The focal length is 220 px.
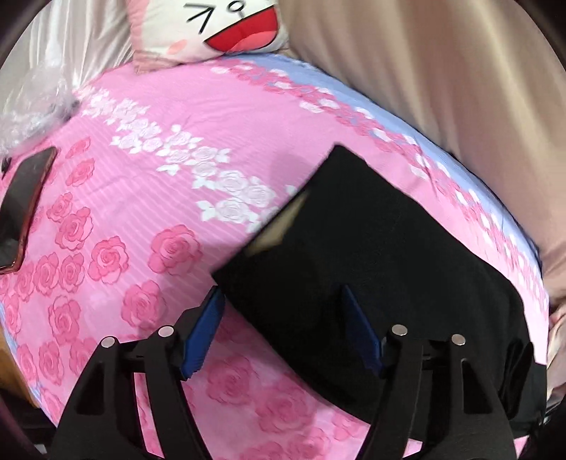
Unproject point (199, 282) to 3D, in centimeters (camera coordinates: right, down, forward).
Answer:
(-5.4, 3.3, 13.3)

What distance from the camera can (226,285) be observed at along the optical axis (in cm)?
12.7

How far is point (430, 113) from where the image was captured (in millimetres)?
346

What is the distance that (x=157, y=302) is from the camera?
11.8cm

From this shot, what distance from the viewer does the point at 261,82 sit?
0.334 meters

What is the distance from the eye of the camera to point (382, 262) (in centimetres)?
15.0

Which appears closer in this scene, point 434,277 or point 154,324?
point 154,324

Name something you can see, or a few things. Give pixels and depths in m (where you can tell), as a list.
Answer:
- phone [24, 204]
- clear plastic bag [32, 106]
- beige curtain [441, 78]
- black pants [382, 268]: 0.148 m
- cartoon-face pillow [219, 32]
- pink rose-print bed sheet [170, 198]: 0.159 m

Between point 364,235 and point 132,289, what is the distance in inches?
6.66

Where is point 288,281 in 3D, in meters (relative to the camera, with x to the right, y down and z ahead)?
(0.004, 0.030, 0.130)

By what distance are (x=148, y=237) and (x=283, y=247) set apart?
3.88 inches

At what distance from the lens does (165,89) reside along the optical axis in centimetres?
26.0

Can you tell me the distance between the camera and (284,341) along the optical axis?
0.385ft

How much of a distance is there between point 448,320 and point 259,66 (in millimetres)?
551

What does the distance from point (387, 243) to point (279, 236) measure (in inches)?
3.40

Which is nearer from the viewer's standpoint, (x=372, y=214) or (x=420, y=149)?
(x=372, y=214)

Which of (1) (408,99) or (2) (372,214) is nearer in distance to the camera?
(2) (372,214)

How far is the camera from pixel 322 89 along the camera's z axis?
0.379 m
